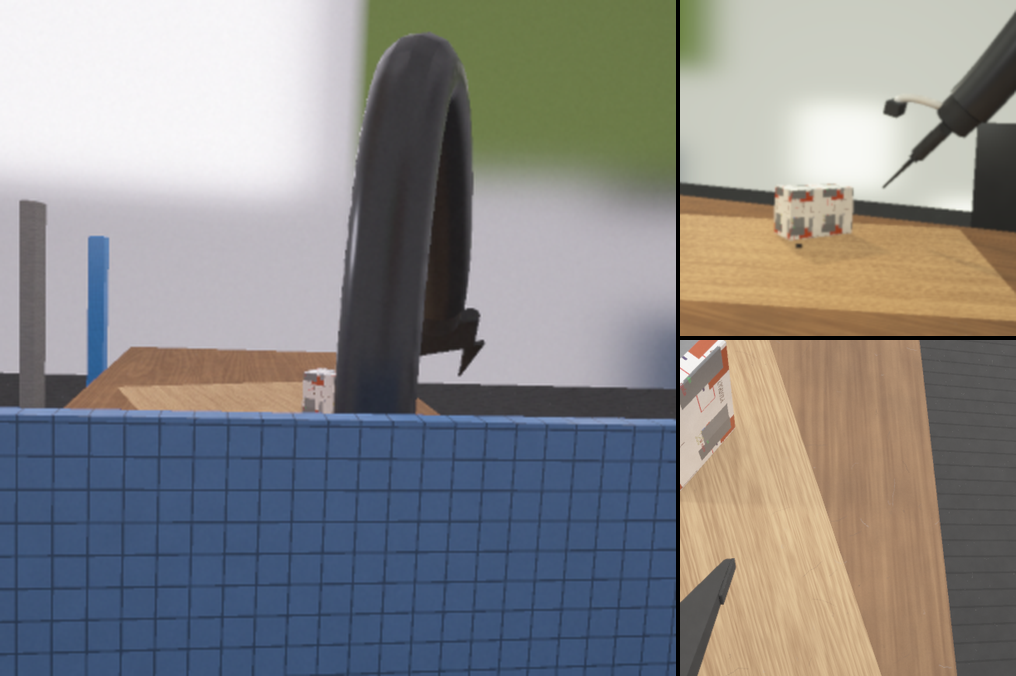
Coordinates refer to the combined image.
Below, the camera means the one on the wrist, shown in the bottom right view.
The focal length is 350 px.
please estimate depth for the spot at pixel x=937, y=554
In cm, please. -> 21.8 centimetres.
I want to know how far the spot at pixel x=895, y=428 is from the camera. In cm, please. -> 23.1 centimetres.
how far between the spot at pixel x=830, y=349 and the spot at pixel x=771, y=454
In cm, please. -> 8.6 centimetres.
What's the camera's distance to the spot at pixel x=771, y=454 (cm)? -> 20.5 centimetres.
What's the camera depth reading for the spot at pixel x=830, y=349 (cm)? -> 23.3 centimetres.
From the camera's point of view, is the spot at pixel x=787, y=553 more than 10 centimetres away? Write 1 for yes and 0 for no. -> 1
How far back from the lens is the spot at pixel x=869, y=579 (cm)? -> 20.3 centimetres.
